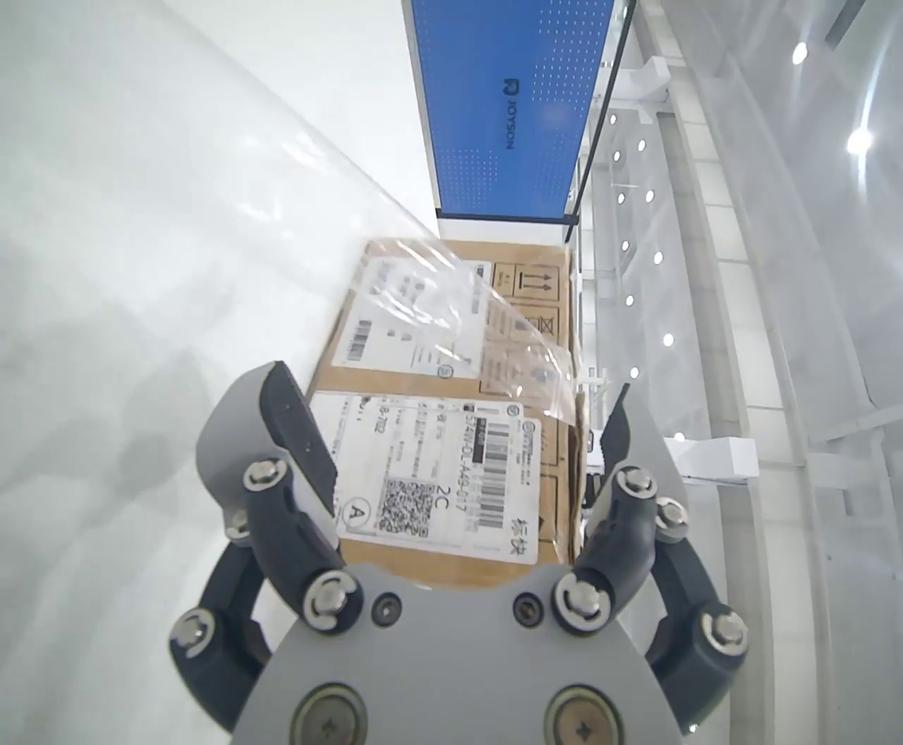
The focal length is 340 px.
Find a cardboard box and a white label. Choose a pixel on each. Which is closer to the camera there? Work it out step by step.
Cardboard box: pixel (528, 275), depth: about 25.1 cm
White label: pixel (431, 474), depth: about 18.9 cm
Comparison: 18.9 < 25.1
Closer: white label
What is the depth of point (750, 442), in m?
5.571
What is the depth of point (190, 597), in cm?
13.8
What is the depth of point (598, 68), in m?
1.598
